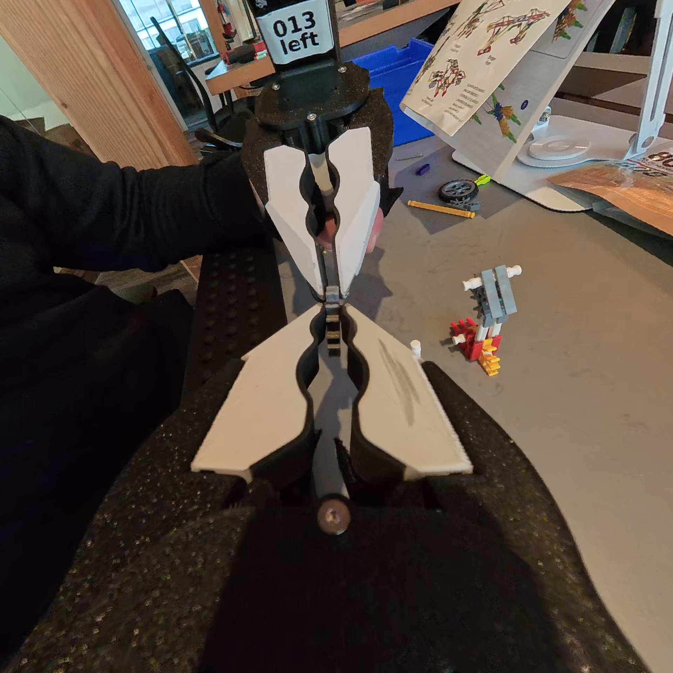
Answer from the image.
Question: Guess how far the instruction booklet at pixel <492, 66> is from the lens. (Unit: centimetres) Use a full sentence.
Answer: The range from the camera to the instruction booklet at pixel <492, 66> is 21.8 cm.

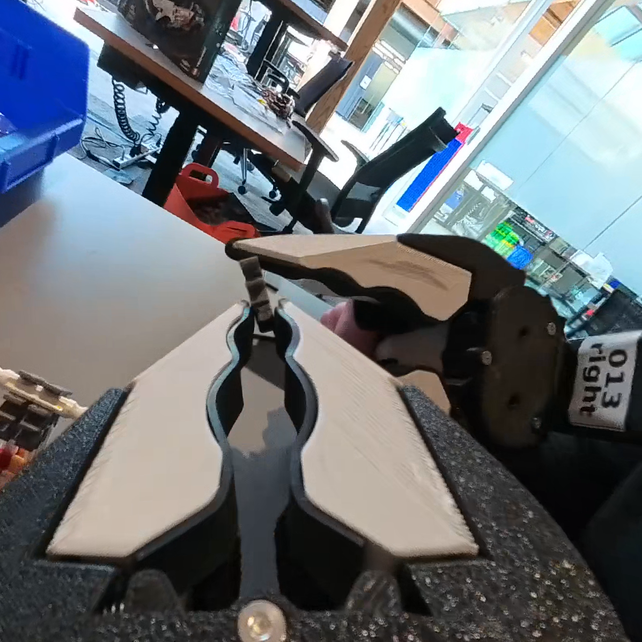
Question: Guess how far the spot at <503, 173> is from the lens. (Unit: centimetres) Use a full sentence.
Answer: The range from the camera to the spot at <503, 173> is 400.6 cm.

